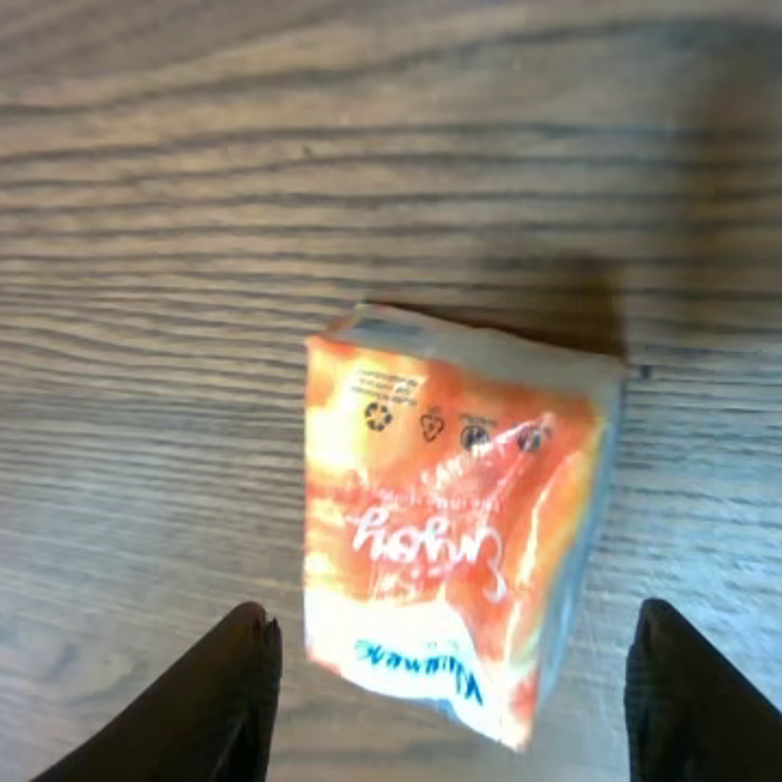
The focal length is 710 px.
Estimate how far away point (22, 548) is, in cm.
22.2
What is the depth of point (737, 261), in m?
0.113
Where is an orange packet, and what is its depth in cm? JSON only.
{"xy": [463, 415], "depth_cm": 11.5}
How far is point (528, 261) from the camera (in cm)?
12.6
